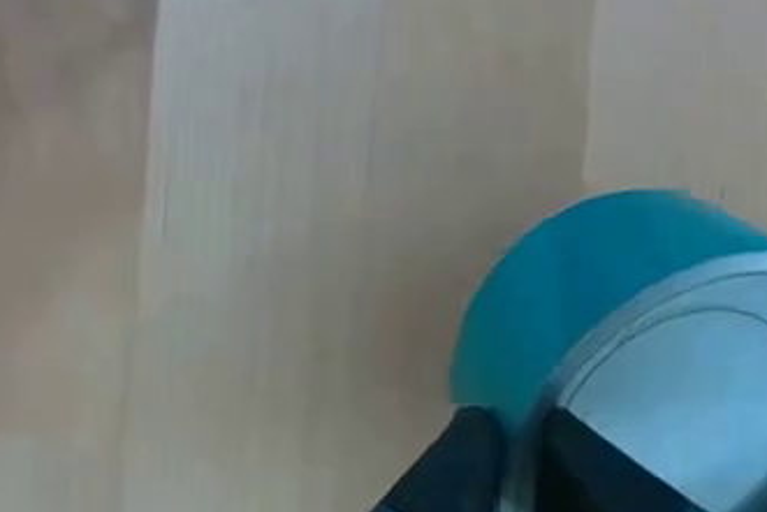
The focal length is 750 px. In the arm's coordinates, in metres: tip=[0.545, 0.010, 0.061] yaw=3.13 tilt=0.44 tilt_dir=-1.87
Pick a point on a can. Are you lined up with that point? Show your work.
Can: pixel (721, 346)
Going straight down, the gripper lands at: (451, 414)
Error right in the picture ≈ 0.038 m
Error up in the picture ≈ 0.013 m
Picture right, in the arm's axes = (cos(yaw), sin(yaw)) = (cos(3.13), sin(3.13)) = (-1.000, 0.012)
Picture up, in the arm's axes = (-sin(yaw), cos(yaw)) = (-0.012, -1.000)
Move = error right × picture right + error up × picture up = 0.038 × (-1.000, 0.012) + 0.013 × (-0.012, -1.000) = (-0.038, -0.013) m
New position = tip + move = (0.545, 0.010) + (-0.038, -0.013) = (0.507, -0.003) m
Length of the move = √((-0.038)² + (-0.013)²) = 0.040 m
Lined up (within 0.02 m)? 0.040 ≥ 0.02, so no
